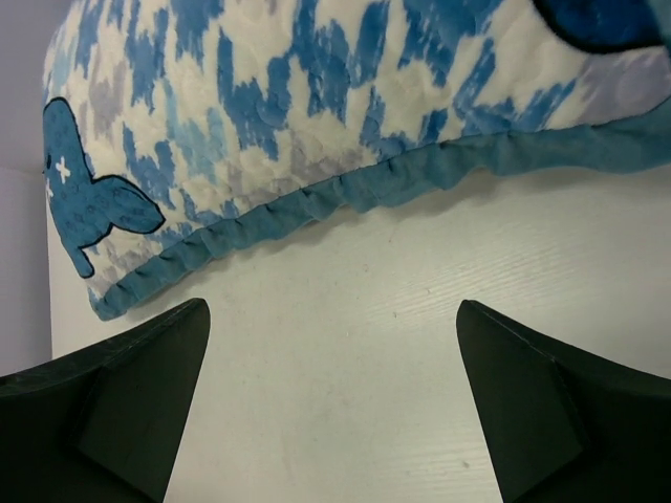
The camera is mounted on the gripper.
**Question:** Camera view: the ruffled edging at (346, 194) left or right of the gripper?
**Answer:** right

**Question:** Would a 400mm advance of the TCP along its approach vector fall short of the ruffled edging at (346, 194)? Answer yes or no.
**Answer:** no

